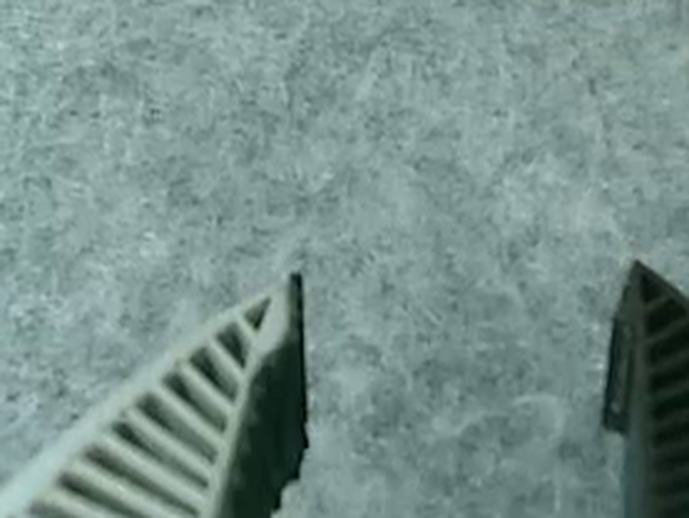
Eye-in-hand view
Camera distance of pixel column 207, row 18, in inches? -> ~7.6 in
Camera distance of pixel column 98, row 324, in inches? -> ~7.1 in
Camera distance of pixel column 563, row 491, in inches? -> ~6.6 in
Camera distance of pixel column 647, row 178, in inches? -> ~7.1 in
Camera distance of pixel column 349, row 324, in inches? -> ~7.0 in
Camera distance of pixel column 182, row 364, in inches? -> ~4.7 in
